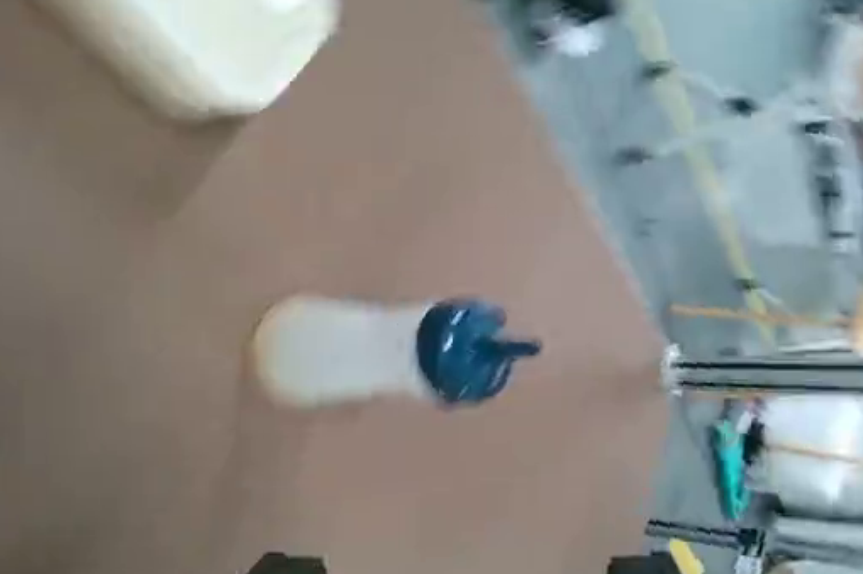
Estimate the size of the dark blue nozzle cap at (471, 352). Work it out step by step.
Physical size: about 6.0 cm
Endpoints: (428, 309), (504, 385)
Size in the image = sqrt((504 - 428)^2 + (385 - 309)^2) = 107 px
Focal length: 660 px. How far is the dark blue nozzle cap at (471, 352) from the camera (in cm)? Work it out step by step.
Distance = focal length * physical size / size in the image = 660 * 6.0 / 107 = 37.0 cm
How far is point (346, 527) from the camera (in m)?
0.486
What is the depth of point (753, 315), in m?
3.162
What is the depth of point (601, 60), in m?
2.526
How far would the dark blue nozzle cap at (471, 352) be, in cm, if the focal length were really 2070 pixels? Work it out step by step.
Distance = focal length * physical size / size in the image = 2070 * 6.0 / 107 = 116.1 cm
